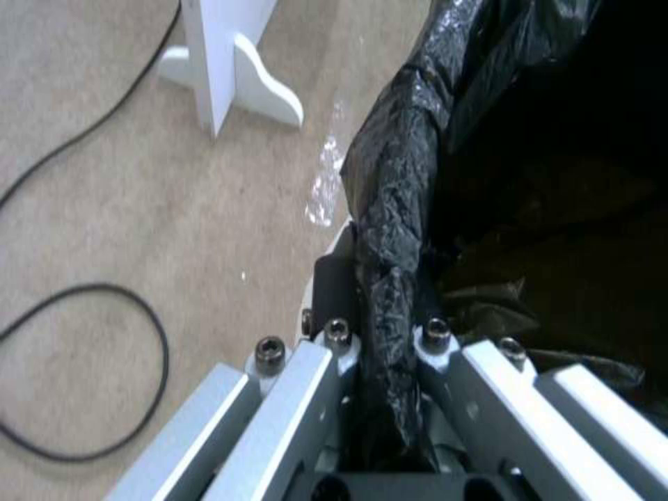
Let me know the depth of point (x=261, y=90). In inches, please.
Around 25.1 inches.
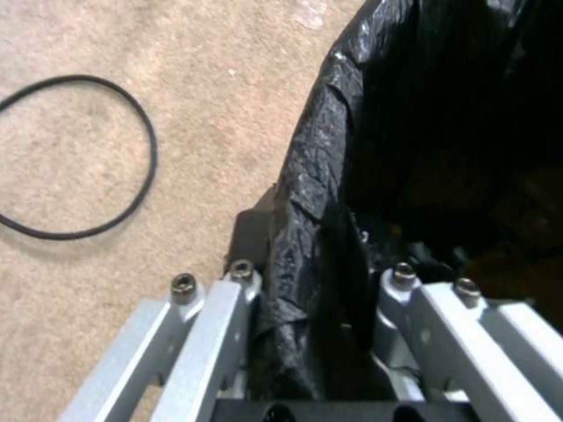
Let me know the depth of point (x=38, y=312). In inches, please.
Around 10.5 inches.
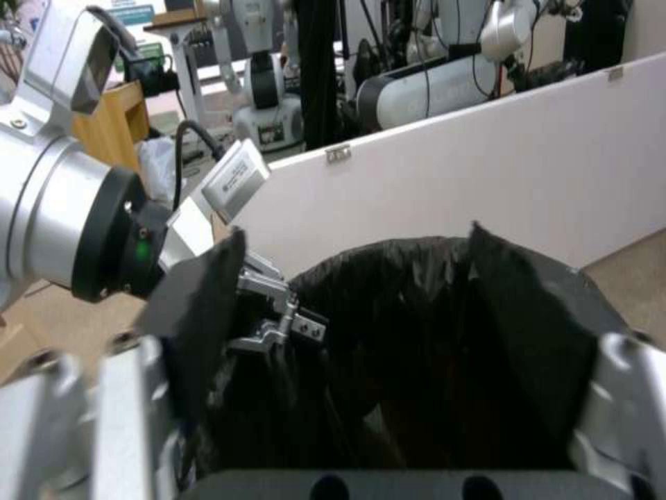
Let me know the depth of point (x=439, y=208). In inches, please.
Around 27.1 inches.
